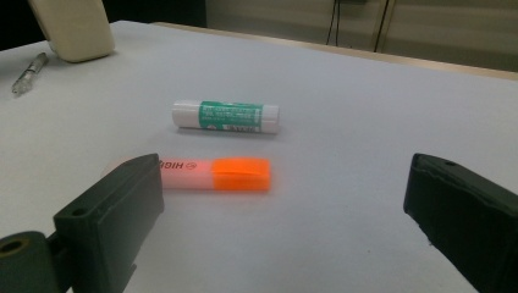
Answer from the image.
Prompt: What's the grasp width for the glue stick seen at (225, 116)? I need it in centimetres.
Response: roughly 2.4 cm

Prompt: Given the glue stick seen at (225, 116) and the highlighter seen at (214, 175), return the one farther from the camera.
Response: My answer is the glue stick.

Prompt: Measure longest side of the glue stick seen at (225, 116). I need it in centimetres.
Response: 9.6 cm, roughly.

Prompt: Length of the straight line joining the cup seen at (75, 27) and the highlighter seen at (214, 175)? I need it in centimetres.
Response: approx 34.9 cm

